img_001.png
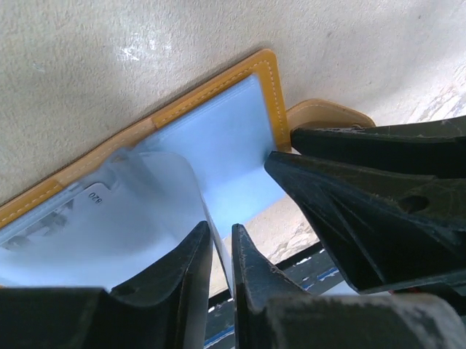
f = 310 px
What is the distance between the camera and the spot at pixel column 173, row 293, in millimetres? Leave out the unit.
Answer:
67
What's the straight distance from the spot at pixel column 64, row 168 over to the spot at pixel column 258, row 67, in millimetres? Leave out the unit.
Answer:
88
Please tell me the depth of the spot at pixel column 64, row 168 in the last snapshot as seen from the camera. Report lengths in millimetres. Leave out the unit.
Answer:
120
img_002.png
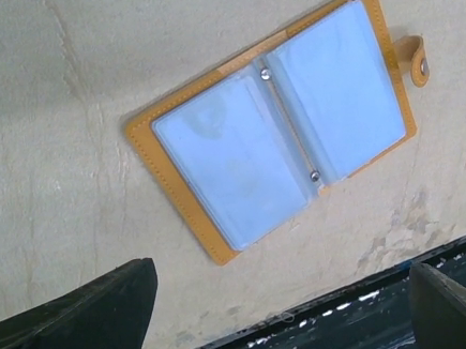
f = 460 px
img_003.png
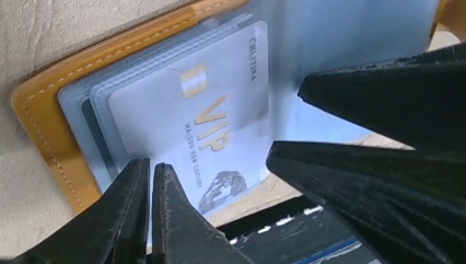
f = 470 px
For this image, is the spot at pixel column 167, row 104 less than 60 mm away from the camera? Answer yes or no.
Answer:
No.
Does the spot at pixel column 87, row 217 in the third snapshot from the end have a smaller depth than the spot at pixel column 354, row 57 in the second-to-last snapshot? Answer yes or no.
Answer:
Yes.
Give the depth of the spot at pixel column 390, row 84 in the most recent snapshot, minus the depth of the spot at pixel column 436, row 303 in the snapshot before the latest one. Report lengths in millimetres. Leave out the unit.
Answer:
49
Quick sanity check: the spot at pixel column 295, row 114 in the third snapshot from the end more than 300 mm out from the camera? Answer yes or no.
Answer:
No.
